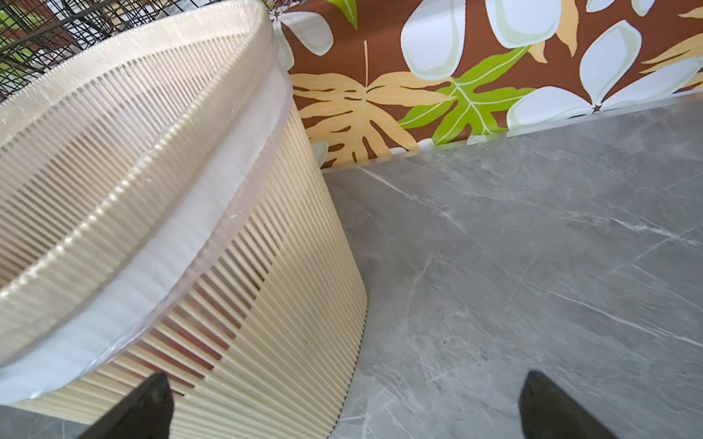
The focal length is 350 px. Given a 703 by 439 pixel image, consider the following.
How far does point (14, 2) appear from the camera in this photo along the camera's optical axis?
413 mm

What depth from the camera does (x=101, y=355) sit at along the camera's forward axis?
134 mm

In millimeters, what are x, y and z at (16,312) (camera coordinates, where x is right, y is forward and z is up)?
(-102, 105, -26)

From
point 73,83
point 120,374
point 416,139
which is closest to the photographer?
point 120,374

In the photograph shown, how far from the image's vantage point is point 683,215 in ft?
1.168

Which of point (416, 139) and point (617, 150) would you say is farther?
point (416, 139)

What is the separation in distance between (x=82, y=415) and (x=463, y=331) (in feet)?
0.998

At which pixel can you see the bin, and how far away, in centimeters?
[117,208], 11.7 centimeters

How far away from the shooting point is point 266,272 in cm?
20.9

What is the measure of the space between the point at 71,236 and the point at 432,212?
15.56 inches

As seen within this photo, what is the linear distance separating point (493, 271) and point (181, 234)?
12.96 inches

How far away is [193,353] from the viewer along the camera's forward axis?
172 millimetres

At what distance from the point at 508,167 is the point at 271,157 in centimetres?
36.4

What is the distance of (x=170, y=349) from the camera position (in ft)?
0.525

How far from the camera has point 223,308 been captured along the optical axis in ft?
0.588

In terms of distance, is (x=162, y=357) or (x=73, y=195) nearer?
(x=162, y=357)

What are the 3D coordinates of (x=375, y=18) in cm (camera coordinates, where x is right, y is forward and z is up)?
(3.0, 41.6, 23.4)

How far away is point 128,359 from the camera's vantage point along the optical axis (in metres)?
0.148
